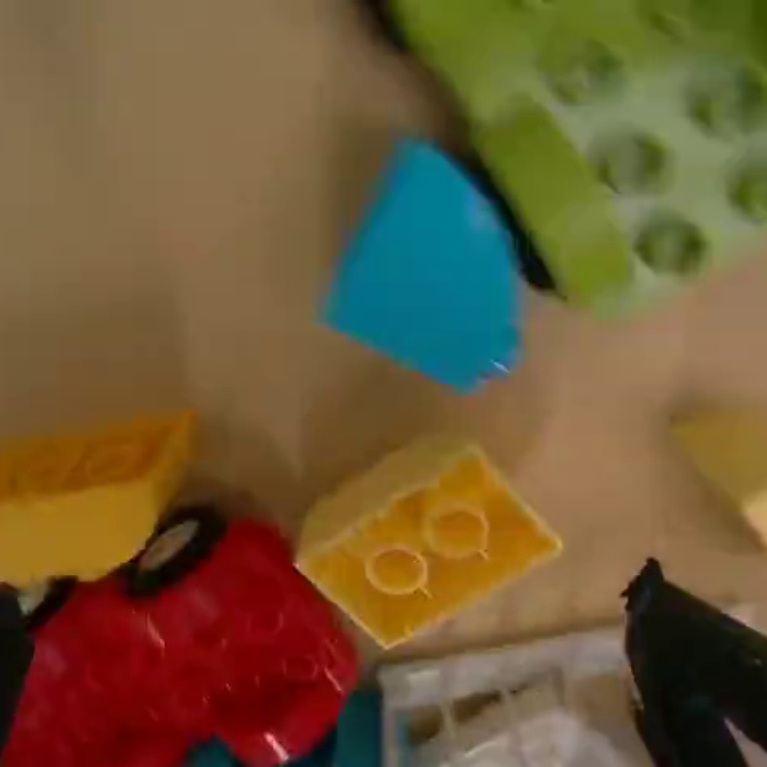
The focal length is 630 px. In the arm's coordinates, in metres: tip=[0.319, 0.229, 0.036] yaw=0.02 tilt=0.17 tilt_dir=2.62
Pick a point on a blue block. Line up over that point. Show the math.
Blue block: pixel (424, 291)
Spot straight below the gripper: (360, 459)
Error right in the image ~ 0.013 m
Error up in the image ~ 0.045 m
Image right, in the arm's axes = (cos(yaw), sin(yaw)) = (cos(0.02), sin(0.02)) = (1.000, 0.020)
Image up, in the arm's axes = (-sin(yaw), cos(yaw)) = (-0.020, 1.000)
Move = error right * image right + error up * image up = 0.013 * (1.000, 0.020) + 0.045 * (-0.020, 1.000) = (0.012, 0.045) m
New position = tip + move = (0.319, 0.229) + (0.012, 0.045) = (0.331, 0.274) m
Distance to move = sqrt(0.012**2 + 0.045**2) = 0.047 m
Lined up before moving (within 0.02 m)? 0.047 >= 0.02, so no
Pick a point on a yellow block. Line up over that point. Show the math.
Yellow block: pixel (21, 512)
Spot straight below the gripper: (360, 459)
Error right in the image ~ -0.066 m
Error up in the image ~ -0.002 m
Image right, in the arm's axes = (cos(yaw), sin(yaw)) = (cos(0.02), sin(0.02)) = (1.000, 0.020)
Image up, in the arm's axes = (-sin(yaw), cos(yaw)) = (-0.020, 1.000)
Move = error right * image right + error up * image up = -0.066 * (1.000, 0.020) + (-0.002) * (-0.020, 1.000) = (-0.066, -0.003) m
New position = tip + move = (0.319, 0.229) + (-0.066, -0.003) = (0.253, 0.226) m
Distance to move = sqrt((-0.066)**2 + (-0.003)**2) = 0.066 m
Lined up before moving (within 0.02 m)? 0.066 >= 0.02, so no
